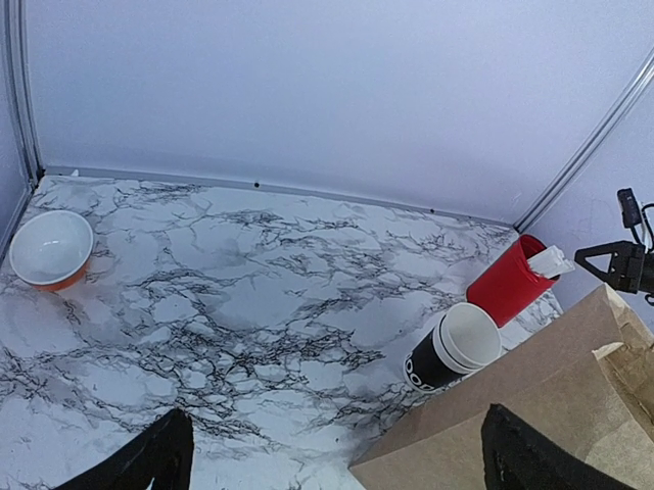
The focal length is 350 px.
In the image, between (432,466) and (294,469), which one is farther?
(294,469)

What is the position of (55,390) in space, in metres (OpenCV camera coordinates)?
(-0.308, 0.154, 0.276)

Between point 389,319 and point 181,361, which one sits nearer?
point 181,361

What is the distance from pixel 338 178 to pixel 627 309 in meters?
0.550

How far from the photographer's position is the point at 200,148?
0.548m

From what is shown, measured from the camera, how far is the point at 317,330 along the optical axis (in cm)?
46.0

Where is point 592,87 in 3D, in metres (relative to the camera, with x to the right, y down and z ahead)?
(0.596, -0.379, 0.576)

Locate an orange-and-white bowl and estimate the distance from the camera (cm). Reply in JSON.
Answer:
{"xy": [50, 249], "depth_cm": 35.0}

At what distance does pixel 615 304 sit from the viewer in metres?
0.209

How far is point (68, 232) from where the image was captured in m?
0.362

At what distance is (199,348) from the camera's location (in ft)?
1.254

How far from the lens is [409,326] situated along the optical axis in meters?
0.521

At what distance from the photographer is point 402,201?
2.504 feet

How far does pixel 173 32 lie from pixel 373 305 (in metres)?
0.507

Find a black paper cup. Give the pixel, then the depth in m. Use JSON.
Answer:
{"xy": [435, 365], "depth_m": 0.393}

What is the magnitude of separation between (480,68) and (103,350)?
2.373ft

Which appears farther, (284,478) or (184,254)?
(184,254)

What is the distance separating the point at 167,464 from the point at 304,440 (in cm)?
31.9

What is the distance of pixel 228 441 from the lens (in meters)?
0.324
